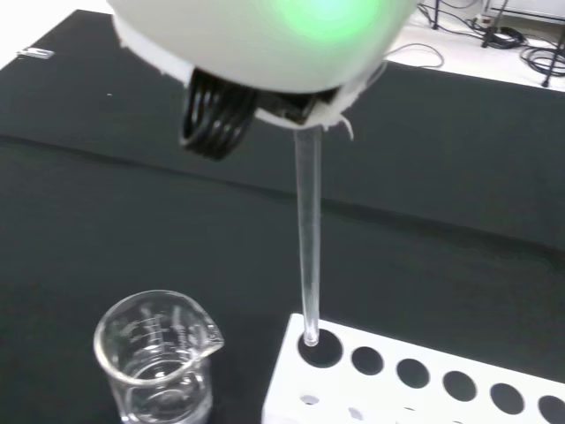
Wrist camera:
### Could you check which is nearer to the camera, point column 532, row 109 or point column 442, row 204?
Point column 442, row 204.

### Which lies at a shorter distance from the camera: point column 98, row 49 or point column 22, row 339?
Point column 22, row 339.

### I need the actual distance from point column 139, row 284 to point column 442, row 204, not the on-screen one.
32.5cm.

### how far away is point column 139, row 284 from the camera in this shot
48.0cm.

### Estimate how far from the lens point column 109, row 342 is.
34.2cm.

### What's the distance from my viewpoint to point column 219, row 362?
43.0cm.

